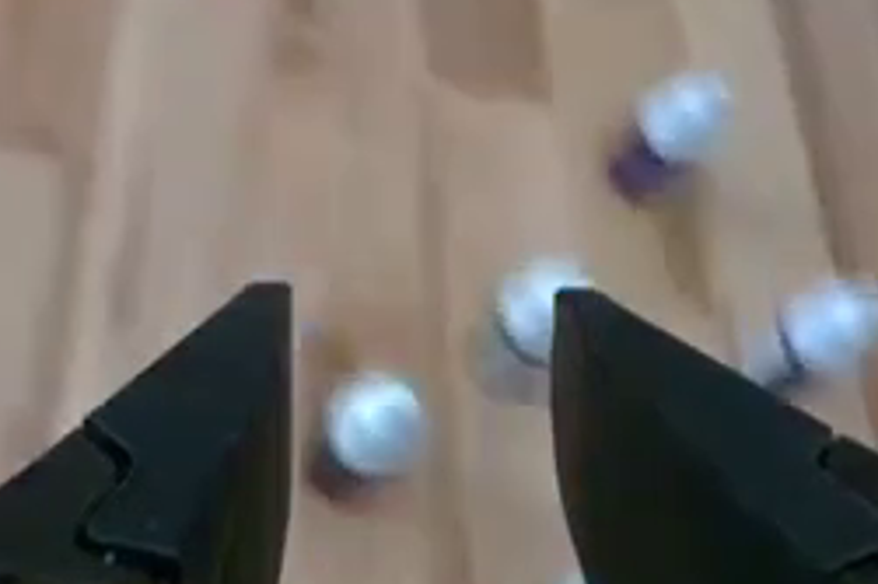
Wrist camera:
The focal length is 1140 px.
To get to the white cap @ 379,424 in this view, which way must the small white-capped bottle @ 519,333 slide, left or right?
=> left
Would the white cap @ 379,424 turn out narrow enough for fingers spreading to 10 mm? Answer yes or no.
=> no
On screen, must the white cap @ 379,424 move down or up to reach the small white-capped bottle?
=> up
